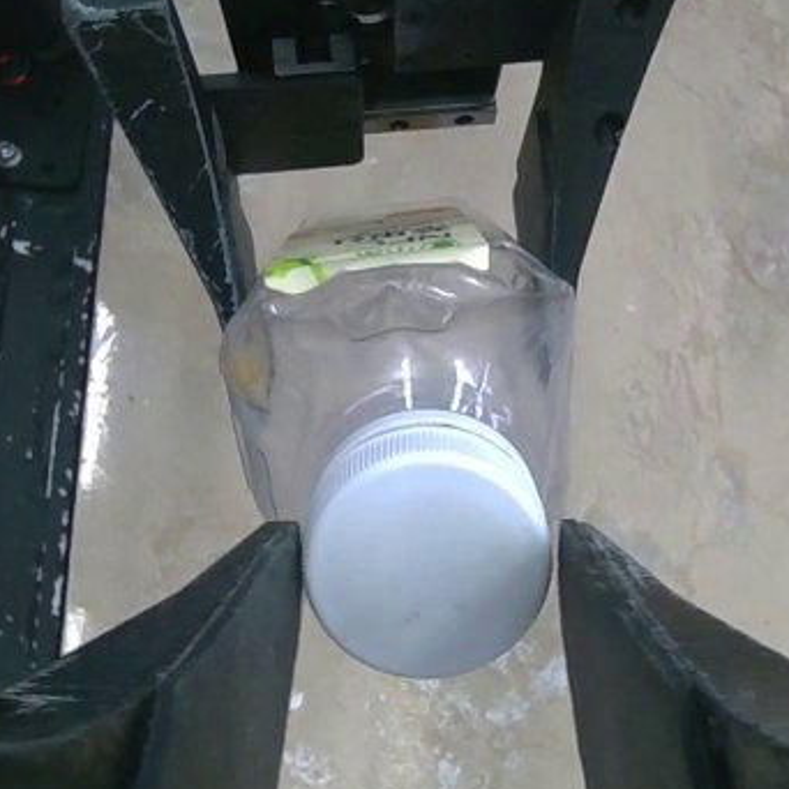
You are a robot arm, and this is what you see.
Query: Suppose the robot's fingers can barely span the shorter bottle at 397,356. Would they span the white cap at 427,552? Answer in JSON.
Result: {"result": "yes"}
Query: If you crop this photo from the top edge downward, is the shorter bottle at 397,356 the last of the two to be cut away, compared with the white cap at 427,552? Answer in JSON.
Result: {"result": "no"}
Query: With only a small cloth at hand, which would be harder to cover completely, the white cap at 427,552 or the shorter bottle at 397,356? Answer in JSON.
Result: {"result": "the shorter bottle"}
